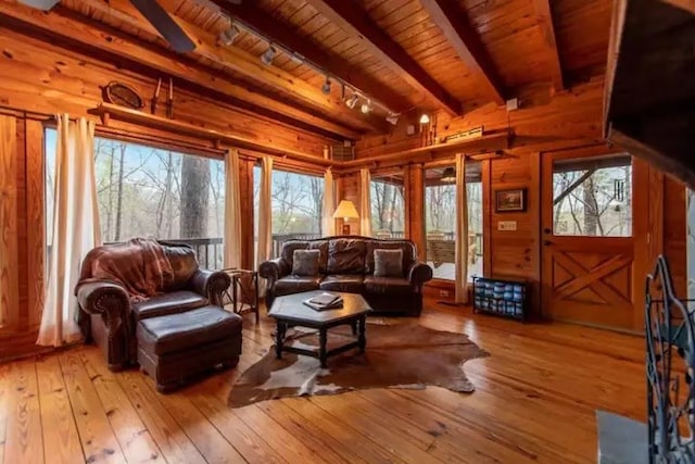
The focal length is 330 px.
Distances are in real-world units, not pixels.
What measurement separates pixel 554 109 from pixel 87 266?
533cm

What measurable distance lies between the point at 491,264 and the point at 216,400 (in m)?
3.79

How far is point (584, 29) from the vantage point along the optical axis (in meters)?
3.11

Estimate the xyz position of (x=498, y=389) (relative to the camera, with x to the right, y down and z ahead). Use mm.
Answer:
(1069, 1111, 2311)

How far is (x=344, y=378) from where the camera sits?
97.0 inches

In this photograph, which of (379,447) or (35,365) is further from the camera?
(35,365)

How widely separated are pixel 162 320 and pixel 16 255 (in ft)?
5.36

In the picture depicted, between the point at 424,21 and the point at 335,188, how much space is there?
3.46 metres

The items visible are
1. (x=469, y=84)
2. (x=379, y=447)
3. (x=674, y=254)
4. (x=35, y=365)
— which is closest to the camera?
(x=379, y=447)

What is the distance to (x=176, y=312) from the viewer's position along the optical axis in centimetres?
284

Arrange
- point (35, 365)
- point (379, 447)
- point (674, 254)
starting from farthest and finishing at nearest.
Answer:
point (674, 254), point (35, 365), point (379, 447)

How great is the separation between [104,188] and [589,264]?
576 cm

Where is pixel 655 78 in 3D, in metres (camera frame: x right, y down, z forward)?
(0.64, -0.32, 0.68)

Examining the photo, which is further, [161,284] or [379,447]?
[161,284]

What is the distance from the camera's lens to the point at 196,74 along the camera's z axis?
12.1 feet

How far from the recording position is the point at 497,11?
2.83 metres

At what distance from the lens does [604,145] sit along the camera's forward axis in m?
3.66

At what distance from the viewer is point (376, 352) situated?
2.96 meters

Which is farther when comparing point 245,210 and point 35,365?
point 245,210

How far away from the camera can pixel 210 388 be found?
233 centimetres

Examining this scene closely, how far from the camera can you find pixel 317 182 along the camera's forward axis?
19.6 feet

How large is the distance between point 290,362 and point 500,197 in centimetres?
346

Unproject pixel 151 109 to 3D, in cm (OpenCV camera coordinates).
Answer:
(-224, -140, 374)
